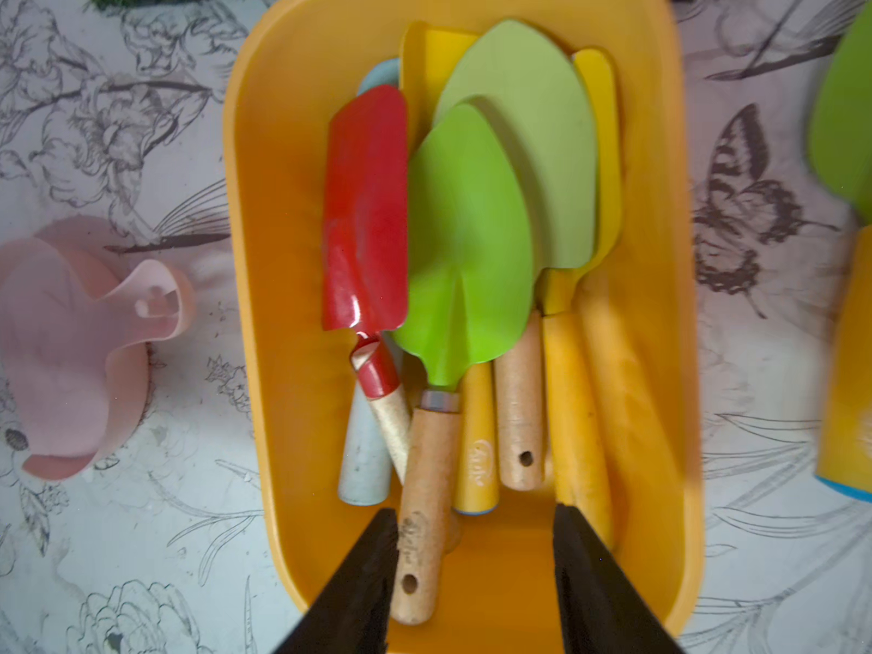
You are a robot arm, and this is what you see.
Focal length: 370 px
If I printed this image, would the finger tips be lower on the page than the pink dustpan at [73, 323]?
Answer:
yes
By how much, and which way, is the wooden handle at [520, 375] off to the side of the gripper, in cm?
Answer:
1.8cm right
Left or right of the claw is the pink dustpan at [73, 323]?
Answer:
left
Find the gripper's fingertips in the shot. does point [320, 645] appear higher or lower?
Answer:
lower
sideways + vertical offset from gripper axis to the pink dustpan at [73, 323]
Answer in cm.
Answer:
27.3cm left, 2.4cm down
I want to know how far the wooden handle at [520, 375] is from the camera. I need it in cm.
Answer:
16.8cm
